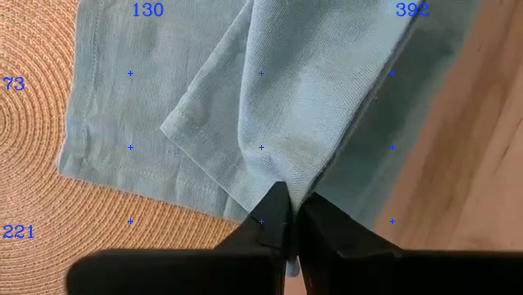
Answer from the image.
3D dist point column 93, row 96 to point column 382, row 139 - 7.0 inches
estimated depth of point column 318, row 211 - 3.1 inches
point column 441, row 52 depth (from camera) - 5.7 inches
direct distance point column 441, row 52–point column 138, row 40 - 6.9 inches
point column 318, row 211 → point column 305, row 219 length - 0.2 inches
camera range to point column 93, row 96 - 6.4 inches
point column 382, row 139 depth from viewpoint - 6.0 inches
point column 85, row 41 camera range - 6.3 inches
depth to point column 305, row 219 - 3.2 inches
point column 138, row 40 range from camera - 6.2 inches
